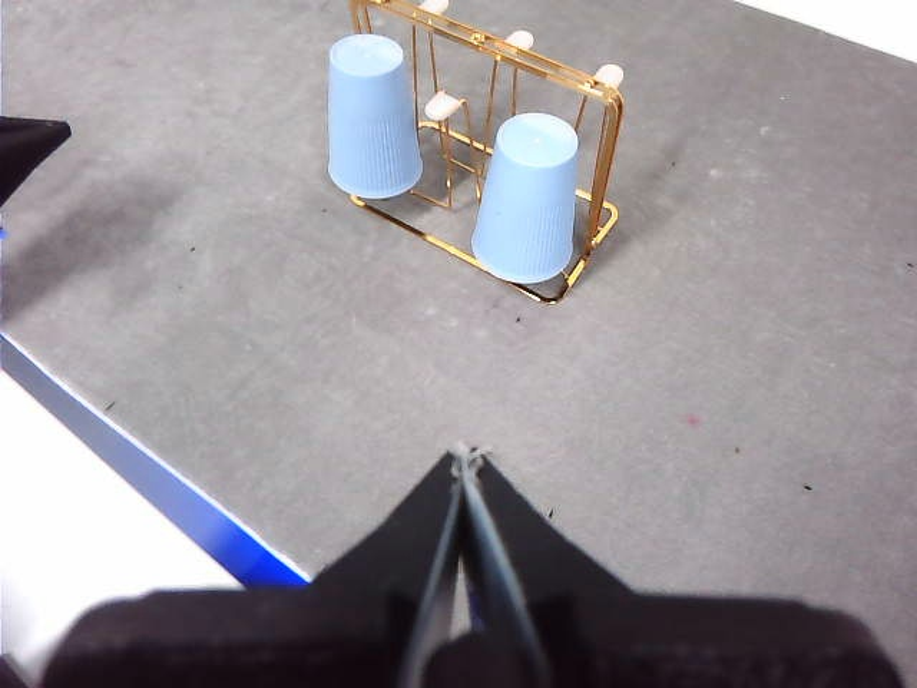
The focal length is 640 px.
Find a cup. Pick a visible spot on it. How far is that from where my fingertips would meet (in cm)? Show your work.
Where the fingertips would meet: pixel (469, 466), depth ≈ 13.4 cm
Cup: pixel (374, 151), depth ≈ 49.4 cm
Ahead = object depth - fingertip depth = 49.4 - 13.4 = 36.0 cm
Right of the fingertips ≈ -7.3 cm
Down from the fingertips ≈ -17.2 cm
Distance = √(ahead² + right² + down²) = √(36.0² + (-7.3)² + (-17.2)²) = 40.6 cm
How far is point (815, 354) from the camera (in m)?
0.520
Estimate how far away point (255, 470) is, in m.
0.474
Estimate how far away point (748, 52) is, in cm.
71.2
